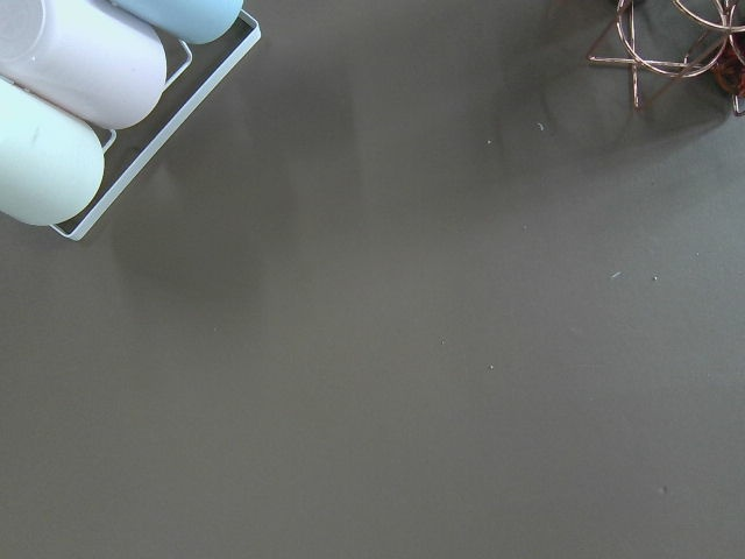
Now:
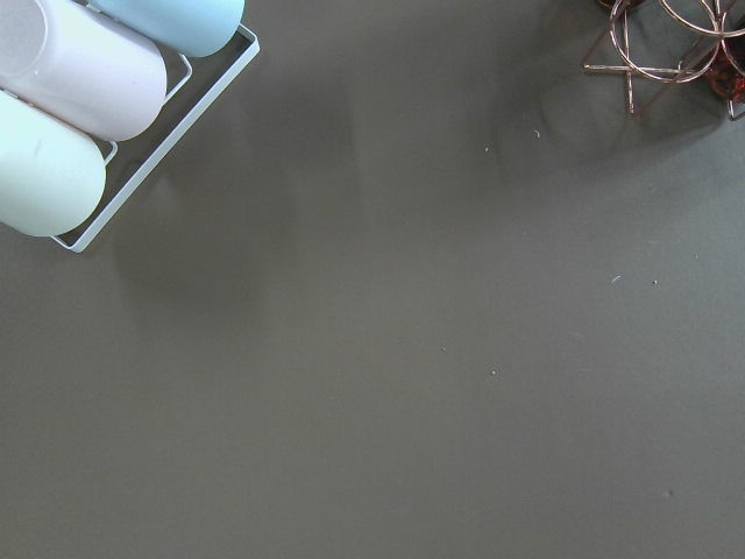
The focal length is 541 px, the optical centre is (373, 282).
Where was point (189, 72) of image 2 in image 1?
[189, 59]
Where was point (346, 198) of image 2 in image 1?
[346, 189]
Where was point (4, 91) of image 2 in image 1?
[1, 77]
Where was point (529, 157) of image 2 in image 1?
[531, 150]
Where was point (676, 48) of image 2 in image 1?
[683, 42]
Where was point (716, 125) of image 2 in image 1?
[720, 120]
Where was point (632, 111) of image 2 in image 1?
[637, 105]
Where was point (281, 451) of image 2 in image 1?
[278, 441]
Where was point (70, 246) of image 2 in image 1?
[68, 234]
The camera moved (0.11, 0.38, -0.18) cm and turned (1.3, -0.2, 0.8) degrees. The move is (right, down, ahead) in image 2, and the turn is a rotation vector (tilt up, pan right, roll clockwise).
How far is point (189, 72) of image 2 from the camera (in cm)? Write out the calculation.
Match in image 1: (189, 59)
Lens distortion: small
With the camera's turn undone = (189, 59) rotated by (-1.3, 0.2, -0.8) degrees = (190, 76)
Disparity in y = 76 - 72 = 4 px, too small to triangulate
Depth by eye: about 44.1 cm
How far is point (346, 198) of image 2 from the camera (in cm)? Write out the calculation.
Match in image 1: (346, 189)
Lens distortion: small
With the camera's turn undone = (346, 189) rotated by (-1.3, 0.2, -0.8) degrees = (347, 202)
Disparity in y = 202 - 198 = 4 px, too small to triangulate
Depth by eye: about 44.0 cm
